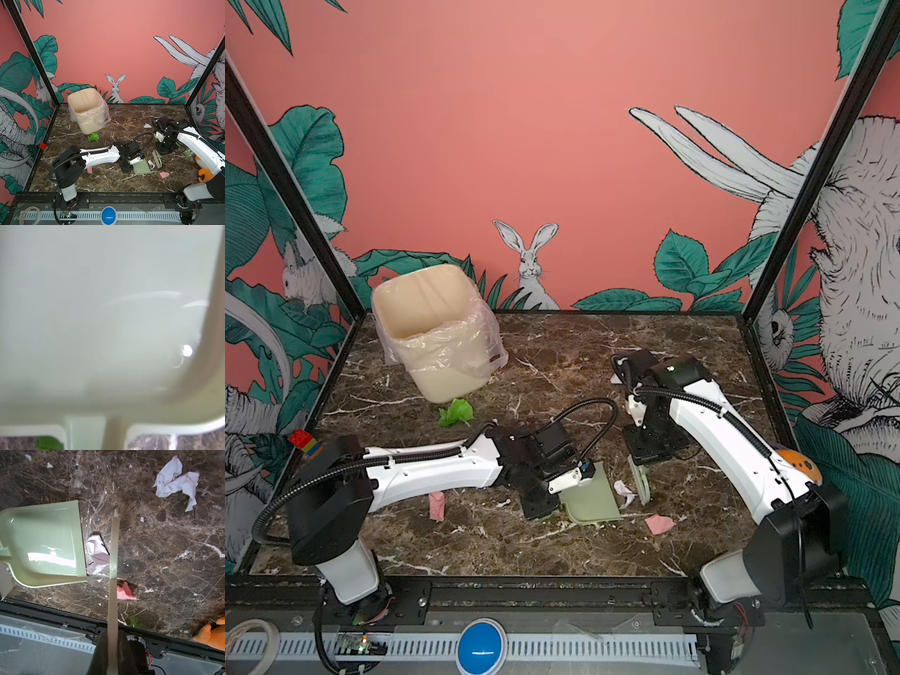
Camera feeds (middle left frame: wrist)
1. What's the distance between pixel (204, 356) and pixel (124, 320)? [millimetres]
Looks like 37 millimetres.
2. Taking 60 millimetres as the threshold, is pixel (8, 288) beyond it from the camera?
Yep.
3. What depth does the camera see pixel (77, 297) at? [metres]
0.097 metres from the camera.
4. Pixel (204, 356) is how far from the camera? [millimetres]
It's roughly 102 millimetres from the lens.
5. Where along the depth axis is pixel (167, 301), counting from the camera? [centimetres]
It's about 10.2 centimetres away.
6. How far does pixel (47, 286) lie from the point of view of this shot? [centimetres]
It's 9.6 centimetres away.
